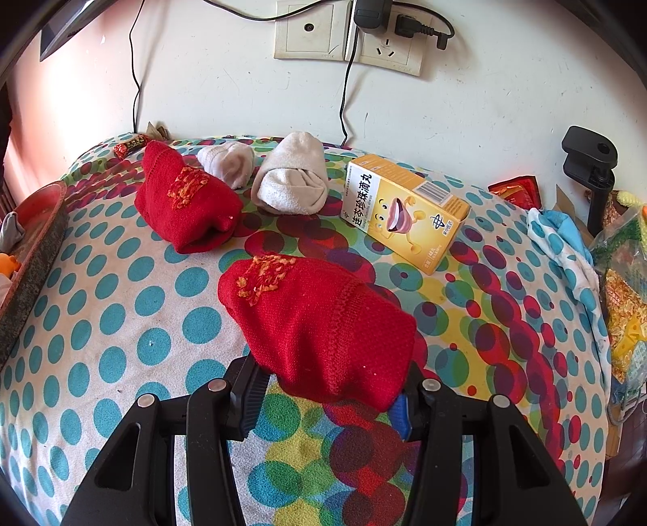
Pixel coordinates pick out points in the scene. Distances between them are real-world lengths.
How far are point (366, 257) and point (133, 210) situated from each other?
22.7cm

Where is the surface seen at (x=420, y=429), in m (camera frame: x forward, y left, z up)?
(0.064, -0.031, -0.049)

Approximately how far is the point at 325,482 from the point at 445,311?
0.122 m

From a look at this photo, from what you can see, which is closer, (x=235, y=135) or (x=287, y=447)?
(x=287, y=447)

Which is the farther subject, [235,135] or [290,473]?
[235,135]

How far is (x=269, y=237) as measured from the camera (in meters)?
0.176

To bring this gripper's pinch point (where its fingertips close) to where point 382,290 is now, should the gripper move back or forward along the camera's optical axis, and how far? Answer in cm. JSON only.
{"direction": "forward", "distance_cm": 2.5}

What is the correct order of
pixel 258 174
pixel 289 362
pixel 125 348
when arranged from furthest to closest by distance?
pixel 258 174 > pixel 125 348 > pixel 289 362

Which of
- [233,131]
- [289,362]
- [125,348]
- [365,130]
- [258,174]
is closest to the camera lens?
[289,362]

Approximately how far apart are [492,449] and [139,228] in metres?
0.266

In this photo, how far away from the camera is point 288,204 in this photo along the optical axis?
14.5 cm

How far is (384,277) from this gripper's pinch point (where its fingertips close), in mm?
61

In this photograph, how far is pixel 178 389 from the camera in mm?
104

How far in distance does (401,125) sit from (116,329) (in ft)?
1.103

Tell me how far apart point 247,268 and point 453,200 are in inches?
5.12

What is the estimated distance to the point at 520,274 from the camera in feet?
0.573

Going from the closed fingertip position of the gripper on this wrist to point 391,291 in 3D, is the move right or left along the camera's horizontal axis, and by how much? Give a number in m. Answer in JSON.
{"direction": "right", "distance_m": 0.043}

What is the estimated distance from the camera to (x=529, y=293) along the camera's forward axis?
0.528 feet

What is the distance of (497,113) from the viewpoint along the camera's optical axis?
191mm

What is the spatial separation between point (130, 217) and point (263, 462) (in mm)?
234

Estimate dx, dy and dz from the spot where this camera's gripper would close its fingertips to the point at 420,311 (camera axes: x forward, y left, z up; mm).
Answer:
(16, -60, 14)

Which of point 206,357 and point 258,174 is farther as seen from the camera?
point 258,174

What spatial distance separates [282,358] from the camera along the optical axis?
0.283 ft

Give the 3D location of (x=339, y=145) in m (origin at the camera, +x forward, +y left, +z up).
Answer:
(0.287, -0.022, 0.166)

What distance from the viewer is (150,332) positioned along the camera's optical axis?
121 millimetres

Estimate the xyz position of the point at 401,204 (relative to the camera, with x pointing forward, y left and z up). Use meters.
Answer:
(0.149, -0.051, 0.045)

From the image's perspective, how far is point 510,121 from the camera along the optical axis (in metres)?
0.191
